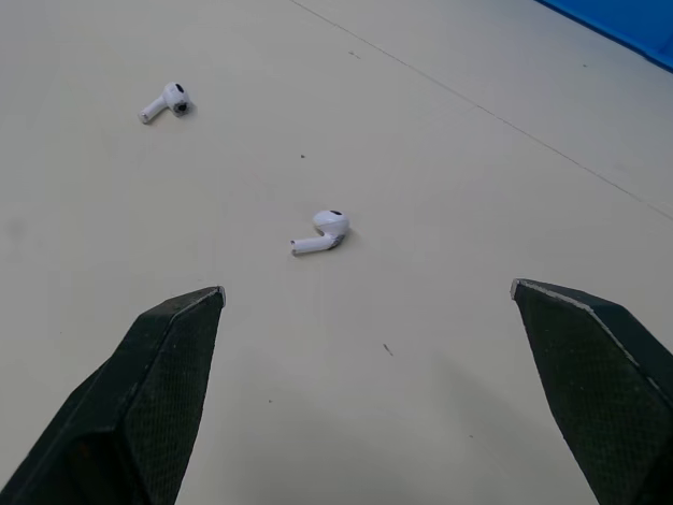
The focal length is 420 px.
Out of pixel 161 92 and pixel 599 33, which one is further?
pixel 599 33

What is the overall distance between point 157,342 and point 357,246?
135 mm

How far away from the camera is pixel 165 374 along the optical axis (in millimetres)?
67

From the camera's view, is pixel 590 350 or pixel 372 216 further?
pixel 372 216

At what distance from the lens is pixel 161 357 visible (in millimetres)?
67

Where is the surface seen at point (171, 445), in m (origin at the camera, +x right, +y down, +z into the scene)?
(-0.028, 0.032, 0.069)

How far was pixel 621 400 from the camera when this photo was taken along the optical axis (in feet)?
0.212

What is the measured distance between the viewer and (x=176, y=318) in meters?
0.075

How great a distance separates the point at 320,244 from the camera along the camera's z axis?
18.9 centimetres

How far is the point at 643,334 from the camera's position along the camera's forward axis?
0.223ft

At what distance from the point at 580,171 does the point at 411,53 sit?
0.490 feet

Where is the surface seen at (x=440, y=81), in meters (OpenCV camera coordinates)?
(0.073, -0.121, 0.294)

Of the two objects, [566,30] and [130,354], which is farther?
[566,30]

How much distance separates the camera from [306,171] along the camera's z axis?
221 millimetres

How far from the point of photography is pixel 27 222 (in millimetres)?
182

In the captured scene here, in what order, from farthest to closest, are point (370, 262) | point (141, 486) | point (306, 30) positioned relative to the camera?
point (306, 30)
point (370, 262)
point (141, 486)

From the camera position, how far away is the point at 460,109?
27.7 cm

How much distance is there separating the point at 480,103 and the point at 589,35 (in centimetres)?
18.4

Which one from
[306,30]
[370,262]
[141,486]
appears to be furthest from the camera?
[306,30]

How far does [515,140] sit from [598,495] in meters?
0.235

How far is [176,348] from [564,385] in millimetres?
73

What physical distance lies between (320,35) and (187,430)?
1.006 feet

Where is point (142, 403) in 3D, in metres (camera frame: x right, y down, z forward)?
(-0.028, 0.022, 0.060)
